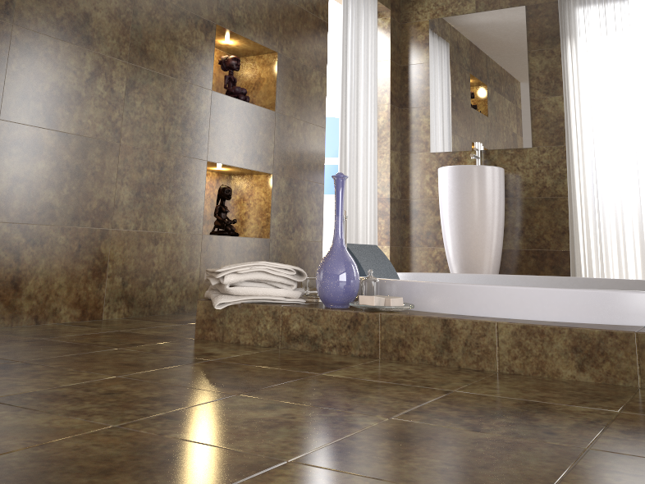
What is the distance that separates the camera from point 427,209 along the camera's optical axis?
5.46 meters

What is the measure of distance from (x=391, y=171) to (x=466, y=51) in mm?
1099

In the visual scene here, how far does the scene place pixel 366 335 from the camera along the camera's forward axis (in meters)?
2.14

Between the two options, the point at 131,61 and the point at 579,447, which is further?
the point at 131,61

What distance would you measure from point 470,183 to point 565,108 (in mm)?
881

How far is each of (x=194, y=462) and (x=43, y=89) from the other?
6.59 feet

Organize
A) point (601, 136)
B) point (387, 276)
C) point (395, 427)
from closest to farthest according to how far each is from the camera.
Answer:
point (395, 427) < point (387, 276) < point (601, 136)

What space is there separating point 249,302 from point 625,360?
1.11m

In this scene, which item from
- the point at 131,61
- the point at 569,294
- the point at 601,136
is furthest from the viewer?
the point at 601,136

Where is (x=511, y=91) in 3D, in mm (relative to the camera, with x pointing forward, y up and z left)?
(5137, 1090, -1397)

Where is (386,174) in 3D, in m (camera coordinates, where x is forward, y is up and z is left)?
(5.42, 0.51, -0.48)

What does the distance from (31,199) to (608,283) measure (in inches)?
104

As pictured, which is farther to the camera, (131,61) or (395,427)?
(131,61)

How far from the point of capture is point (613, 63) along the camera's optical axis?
15.7 ft

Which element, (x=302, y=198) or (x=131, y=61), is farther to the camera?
(x=302, y=198)

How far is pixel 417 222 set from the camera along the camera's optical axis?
5.50 m

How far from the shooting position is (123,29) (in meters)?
2.96

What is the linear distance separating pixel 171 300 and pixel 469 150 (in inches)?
110

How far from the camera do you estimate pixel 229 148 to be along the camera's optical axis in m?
3.66

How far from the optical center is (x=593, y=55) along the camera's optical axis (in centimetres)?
483

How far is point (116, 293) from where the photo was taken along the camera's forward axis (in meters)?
3.04

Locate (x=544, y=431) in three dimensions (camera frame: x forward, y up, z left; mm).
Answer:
(1304, -309, -373)

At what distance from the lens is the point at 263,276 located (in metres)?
2.36
